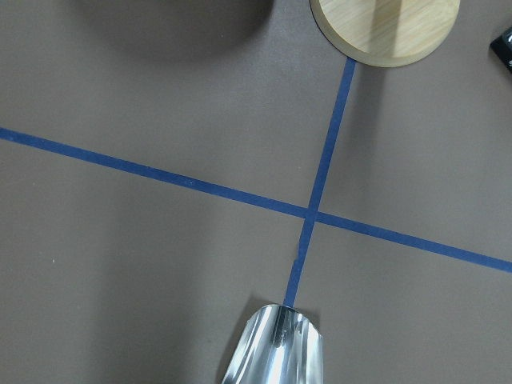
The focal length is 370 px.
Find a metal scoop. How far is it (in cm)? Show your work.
Location: (278, 351)
Edge pixels: (238, 344), (322, 344)
Size in the image = 322 - 238 = 84 px
Physical size ≈ 7.7 cm
Distance = focal length · physical size / size in the image = 370 · 7.7 / 84 = 33.9 cm
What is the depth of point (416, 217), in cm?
36.1
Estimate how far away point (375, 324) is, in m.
0.354
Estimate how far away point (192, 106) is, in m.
0.352
